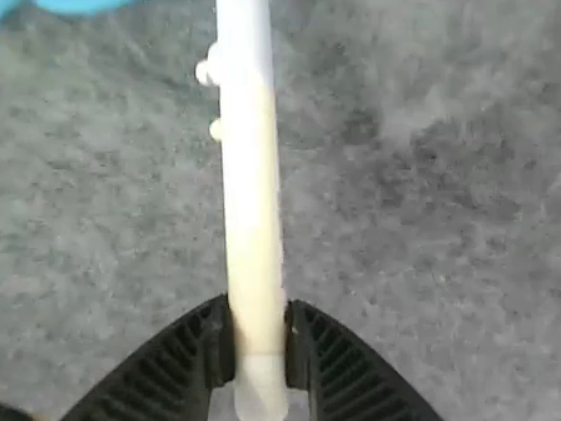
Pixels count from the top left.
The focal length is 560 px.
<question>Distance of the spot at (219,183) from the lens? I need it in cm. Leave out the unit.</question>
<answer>17.3</answer>
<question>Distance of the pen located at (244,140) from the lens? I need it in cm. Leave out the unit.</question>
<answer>12.6</answer>
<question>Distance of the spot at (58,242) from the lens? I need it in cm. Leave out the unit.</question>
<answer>17.8</answer>
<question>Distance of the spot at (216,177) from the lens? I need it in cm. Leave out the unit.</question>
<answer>17.2</answer>
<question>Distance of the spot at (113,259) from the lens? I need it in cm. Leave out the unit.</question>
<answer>18.0</answer>
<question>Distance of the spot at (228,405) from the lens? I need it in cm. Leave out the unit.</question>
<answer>19.7</answer>
